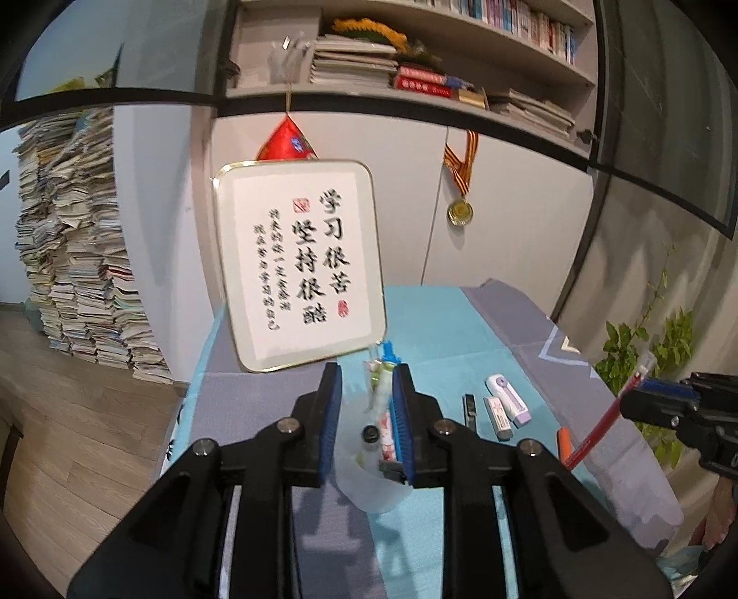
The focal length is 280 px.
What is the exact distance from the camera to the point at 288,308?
1.025 ft

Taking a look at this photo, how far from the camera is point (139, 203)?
0.449m

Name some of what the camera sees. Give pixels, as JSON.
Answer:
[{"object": "green pen", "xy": [376, 383]}, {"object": "translucent cup", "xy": [369, 489]}]

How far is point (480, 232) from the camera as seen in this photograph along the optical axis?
2.204 ft

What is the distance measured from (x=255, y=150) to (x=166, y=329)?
0.534 meters

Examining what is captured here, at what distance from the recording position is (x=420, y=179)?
585mm

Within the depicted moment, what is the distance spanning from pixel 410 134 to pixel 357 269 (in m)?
0.378

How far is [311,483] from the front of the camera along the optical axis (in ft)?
0.213

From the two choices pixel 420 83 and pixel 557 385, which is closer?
pixel 557 385

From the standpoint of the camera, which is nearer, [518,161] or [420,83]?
[420,83]

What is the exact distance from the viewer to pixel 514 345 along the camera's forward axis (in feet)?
1.293

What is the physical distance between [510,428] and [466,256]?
523mm

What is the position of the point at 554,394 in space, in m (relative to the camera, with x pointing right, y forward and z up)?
(0.251, 0.312, -0.128)

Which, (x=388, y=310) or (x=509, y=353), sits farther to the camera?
(x=388, y=310)

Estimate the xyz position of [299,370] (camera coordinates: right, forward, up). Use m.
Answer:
(-0.084, 0.320, -0.083)

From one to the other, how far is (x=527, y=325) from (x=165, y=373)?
1.106 metres

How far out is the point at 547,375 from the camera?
342 mm

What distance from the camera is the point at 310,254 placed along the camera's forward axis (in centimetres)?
31.6
